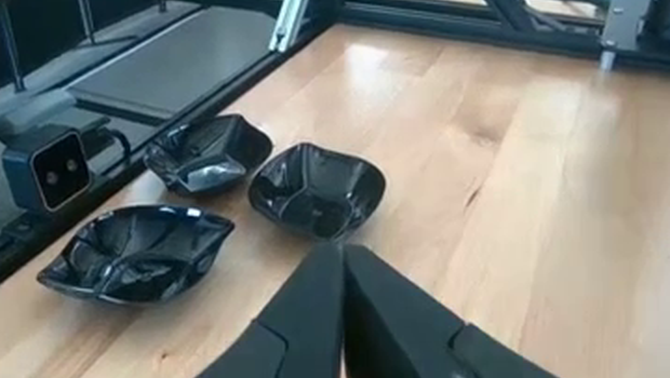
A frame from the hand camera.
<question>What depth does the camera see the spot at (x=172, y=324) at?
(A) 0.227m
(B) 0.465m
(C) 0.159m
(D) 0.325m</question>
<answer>(D)</answer>
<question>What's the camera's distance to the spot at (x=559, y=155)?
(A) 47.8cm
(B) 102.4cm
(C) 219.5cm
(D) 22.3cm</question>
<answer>(A)</answer>
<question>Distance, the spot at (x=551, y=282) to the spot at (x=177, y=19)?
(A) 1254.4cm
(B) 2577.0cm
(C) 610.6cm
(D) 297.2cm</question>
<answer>(D)</answer>
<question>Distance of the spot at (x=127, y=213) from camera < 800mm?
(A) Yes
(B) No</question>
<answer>(A)</answer>
